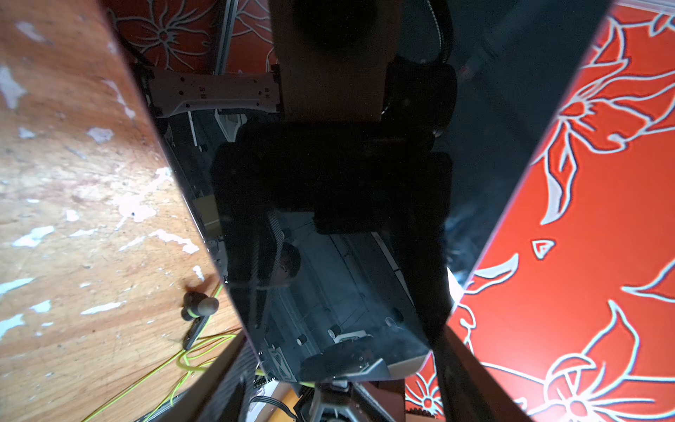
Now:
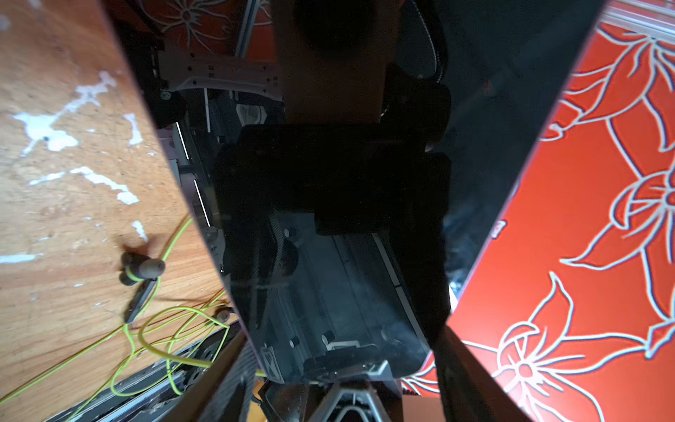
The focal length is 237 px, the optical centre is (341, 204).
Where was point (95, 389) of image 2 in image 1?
[158, 402]
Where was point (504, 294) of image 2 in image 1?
[552, 321]
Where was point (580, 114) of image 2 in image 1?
[647, 123]
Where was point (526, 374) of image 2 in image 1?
[579, 412]
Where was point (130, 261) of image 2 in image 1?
[191, 300]
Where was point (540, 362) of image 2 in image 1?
[597, 401]
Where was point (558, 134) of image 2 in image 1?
[619, 146]
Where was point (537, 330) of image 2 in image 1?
[593, 365]
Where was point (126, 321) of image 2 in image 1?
[184, 347]
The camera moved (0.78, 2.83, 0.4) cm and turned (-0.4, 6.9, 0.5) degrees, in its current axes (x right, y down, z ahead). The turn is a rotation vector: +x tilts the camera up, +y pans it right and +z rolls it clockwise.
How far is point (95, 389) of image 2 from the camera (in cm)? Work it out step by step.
Same point in image 1: (158, 402)
Lens distortion: small, but non-square pixels can throw off triangulation
Depth by eye ≈ 18.4 cm
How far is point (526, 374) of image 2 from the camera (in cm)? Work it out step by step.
Same point in image 1: (579, 412)
Lens distortion: small, but non-square pixels can throw off triangulation
Depth by eye ≈ 49.7 cm
